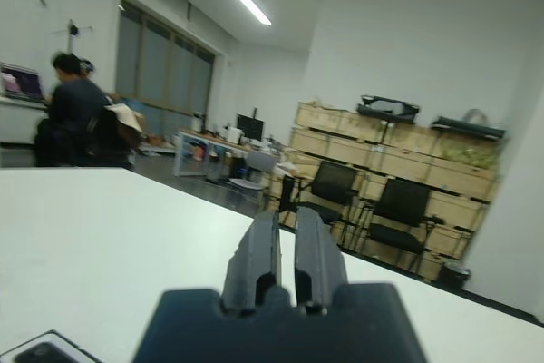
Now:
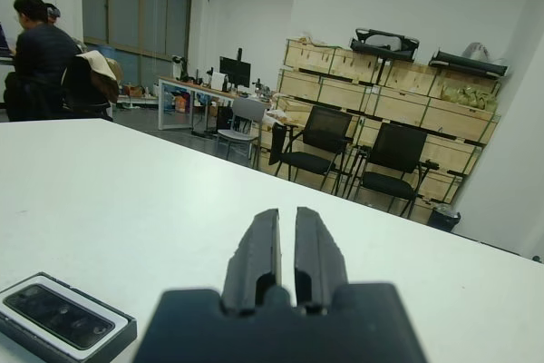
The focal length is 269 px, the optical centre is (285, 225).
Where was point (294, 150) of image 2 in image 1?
[302, 200]
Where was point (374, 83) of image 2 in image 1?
[378, 142]
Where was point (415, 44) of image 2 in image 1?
[416, 110]
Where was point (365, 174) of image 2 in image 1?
[372, 226]
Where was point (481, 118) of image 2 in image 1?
[484, 177]
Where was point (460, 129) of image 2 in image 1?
[463, 187]
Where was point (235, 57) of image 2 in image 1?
[250, 115]
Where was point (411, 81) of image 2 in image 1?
[413, 141]
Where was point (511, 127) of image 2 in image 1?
[514, 186]
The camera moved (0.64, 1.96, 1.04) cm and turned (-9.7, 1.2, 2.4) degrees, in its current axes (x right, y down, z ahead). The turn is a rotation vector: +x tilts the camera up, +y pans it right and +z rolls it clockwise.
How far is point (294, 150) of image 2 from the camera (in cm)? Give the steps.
Same point in image 1: (302, 200)
Lens distortion: small
With the camera's turn undone = (302, 200) rotated by (9.7, -1.2, -2.4) degrees = (295, 152)
Shift in y = 152 − 150 = 2 px, too small to triangulate
Estimated depth ≈ 279.9 cm
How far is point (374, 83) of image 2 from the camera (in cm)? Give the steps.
Same point in image 1: (378, 142)
Lens distortion: small
With the camera's turn undone = (378, 142) rotated by (9.7, -1.2, -2.4) degrees = (373, 86)
Shift in y = 86 − 83 = 3 px, too small to triangulate
Estimated depth ≈ 261.3 cm
